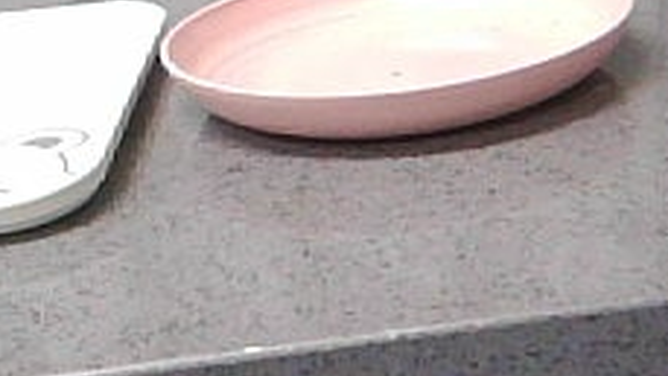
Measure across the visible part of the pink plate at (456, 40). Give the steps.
Real span ≈ 19.0 cm
Edge pixels: (172, 72), (624, 22)
Span in pixels = √((624 − 172)² + (72 − 22)²) = 455 px
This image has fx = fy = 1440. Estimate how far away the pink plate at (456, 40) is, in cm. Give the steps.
Depth = focal length × real span / span in pixels = 1440 × 19.0 / 455 = 60.1 cm
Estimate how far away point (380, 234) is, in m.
0.478
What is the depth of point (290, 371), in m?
0.415
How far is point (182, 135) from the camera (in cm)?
58.3
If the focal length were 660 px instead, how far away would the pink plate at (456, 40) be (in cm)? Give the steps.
Depth = focal length × real span / span in pixels = 660 × 19.0 / 455 = 27.6 cm
